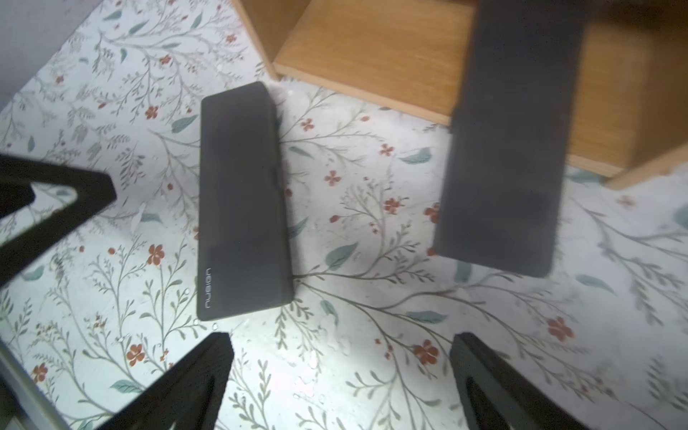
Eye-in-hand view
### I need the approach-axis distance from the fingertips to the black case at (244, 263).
0.09 meters in the pointing direction.

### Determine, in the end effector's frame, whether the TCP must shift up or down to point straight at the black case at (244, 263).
It's down in the gripper's frame.

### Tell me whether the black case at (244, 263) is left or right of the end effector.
Left, judging by the image.

